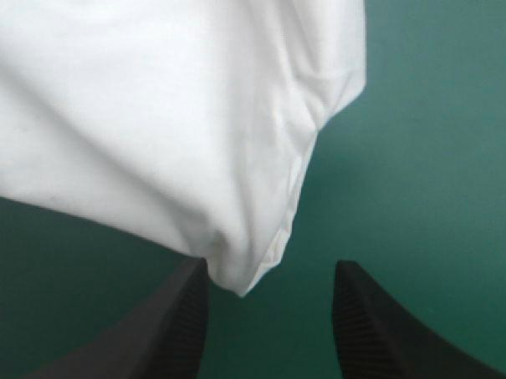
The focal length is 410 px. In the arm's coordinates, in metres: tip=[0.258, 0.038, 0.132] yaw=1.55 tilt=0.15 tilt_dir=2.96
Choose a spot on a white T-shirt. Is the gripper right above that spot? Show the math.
White T-shirt: at (162, 120)
Going straight down, the gripper lands at: (268, 249)
Gap right in the picture ≈ -0.040 m
Gap up in the picture ≈ 0.046 m
Picture right, in the arm's axes = (cos(yaw), sin(yaw)) = (cos(1.55), sin(1.55)) = (0.021, 1.000)
Picture up, in the arm's axes = (-sin(yaw), cos(yaw)) = (-1.000, 0.021)
Move = gap right × picture right + gap up × picture up = -0.040 × (0.021, 1.000) + 0.046 × (-1.000, 0.021) = (-0.047, -0.039) m
Goal = tip + move = (0.258, 0.038) + (-0.047, -0.039) = (0.211, -0.001) m
Length of the move = √((-0.047)² + (-0.039)²) = 0.061 m
Lined up (within 0.02 m)? 0.061 ≥ 0.02, so no
